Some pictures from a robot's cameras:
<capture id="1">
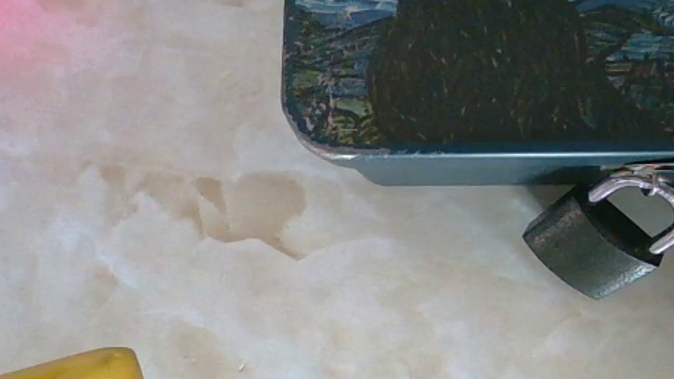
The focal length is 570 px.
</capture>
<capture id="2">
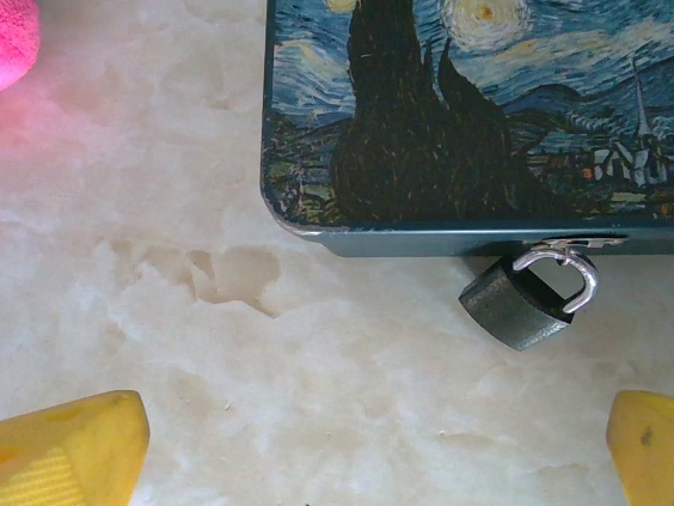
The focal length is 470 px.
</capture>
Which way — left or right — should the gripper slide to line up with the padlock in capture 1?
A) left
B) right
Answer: B
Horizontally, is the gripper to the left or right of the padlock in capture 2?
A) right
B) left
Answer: B
